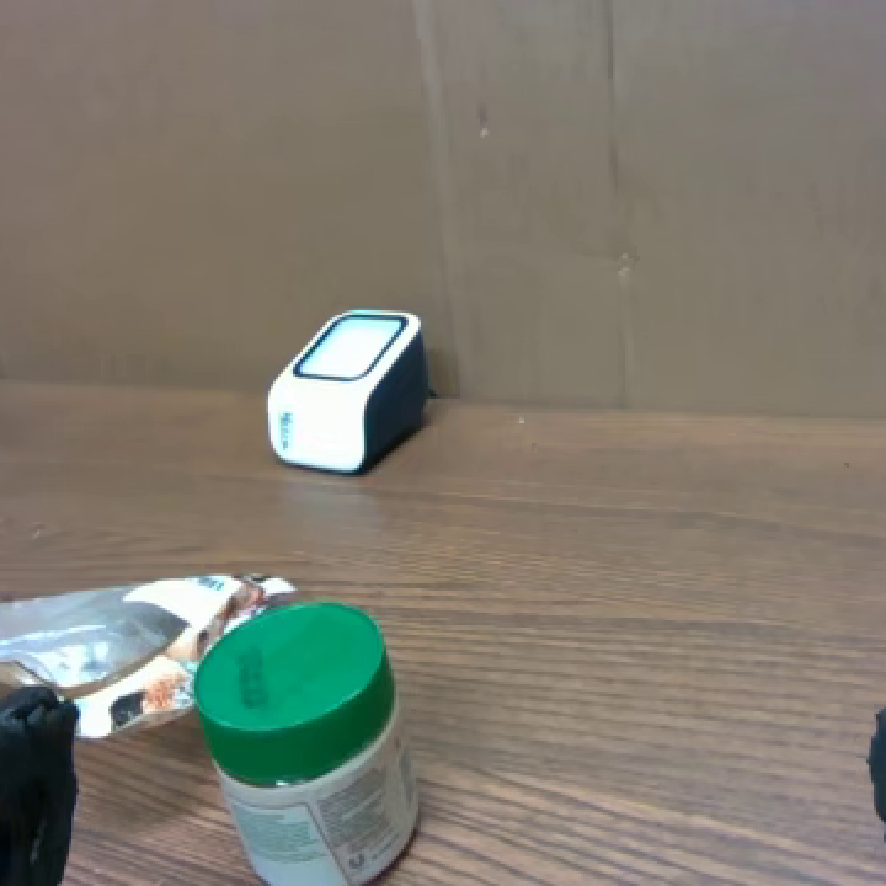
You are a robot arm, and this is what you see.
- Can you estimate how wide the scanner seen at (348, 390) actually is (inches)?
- 5.1 inches
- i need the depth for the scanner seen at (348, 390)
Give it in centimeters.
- 58.0 centimeters
